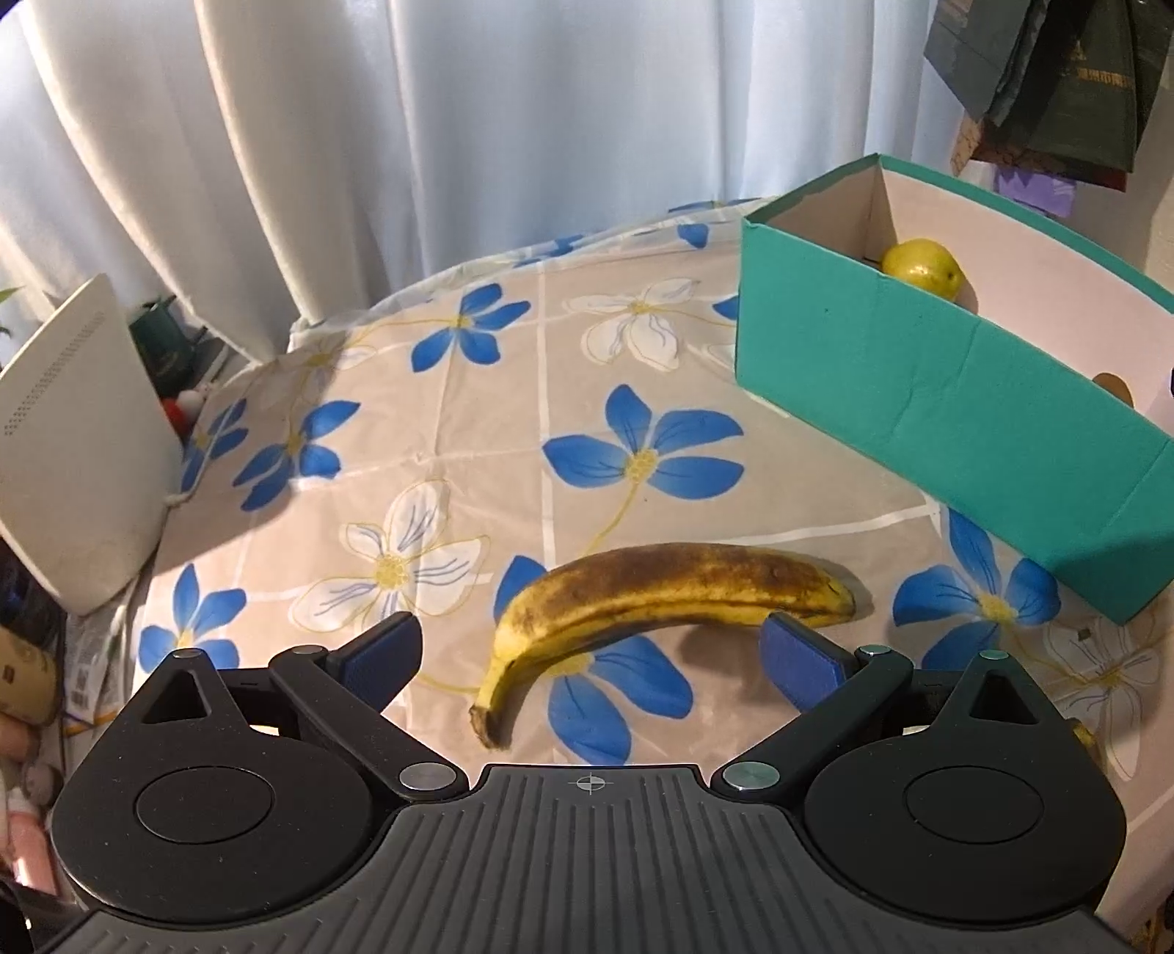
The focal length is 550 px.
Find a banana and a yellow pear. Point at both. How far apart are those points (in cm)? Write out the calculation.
Banana: at (593, 601), depth ~ 22.0 cm
Yellow pear: at (923, 263), depth ~ 31.9 cm
Difference across the image ~ 31.6 cm
Depth difference = 31.9 - 22.0 = 9.9 cm
Straight-line distance = sqrt(difference across the image**2 + depth difference**2) = sqrt(31.6**2 + 9.9**2) = 33.1 cm
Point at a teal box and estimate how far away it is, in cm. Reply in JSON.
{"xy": [976, 398], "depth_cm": 20.3}
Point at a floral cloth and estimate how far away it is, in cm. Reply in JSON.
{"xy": [536, 409], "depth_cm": 34.0}
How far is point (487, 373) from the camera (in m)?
0.370
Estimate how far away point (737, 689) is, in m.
0.215
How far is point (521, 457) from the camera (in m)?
0.316
